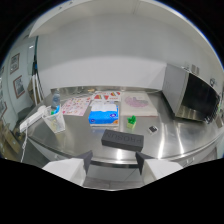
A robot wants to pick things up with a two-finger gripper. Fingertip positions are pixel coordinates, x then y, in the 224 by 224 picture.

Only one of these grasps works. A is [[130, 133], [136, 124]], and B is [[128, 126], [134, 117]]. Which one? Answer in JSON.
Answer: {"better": "B", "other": "misses"}

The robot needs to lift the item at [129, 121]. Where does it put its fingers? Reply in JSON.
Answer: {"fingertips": [[123, 121], [138, 121]]}

